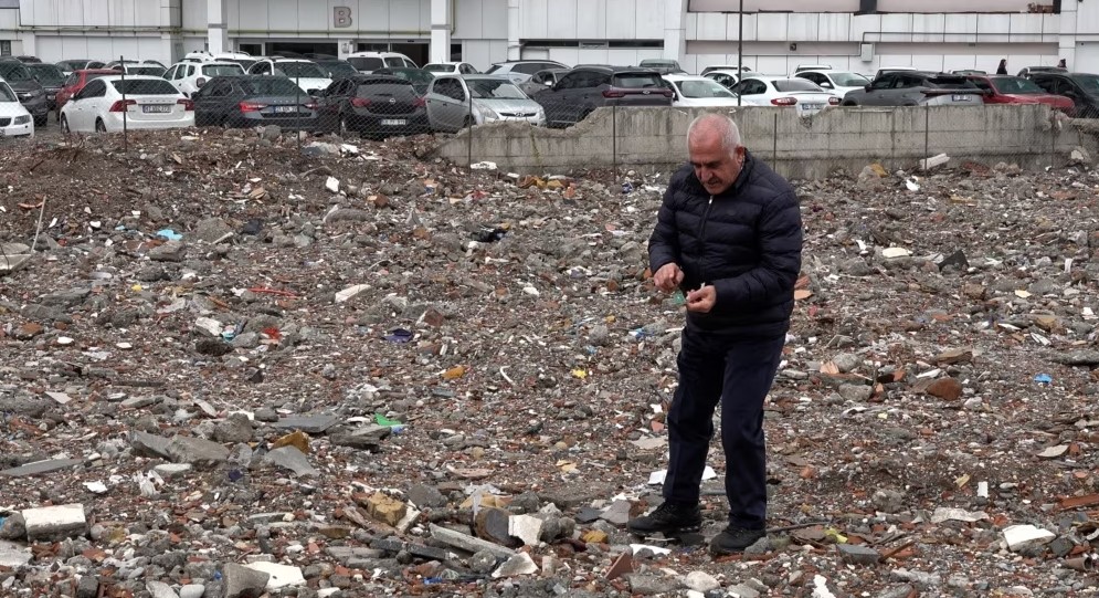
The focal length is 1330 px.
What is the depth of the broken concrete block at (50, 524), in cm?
568.8
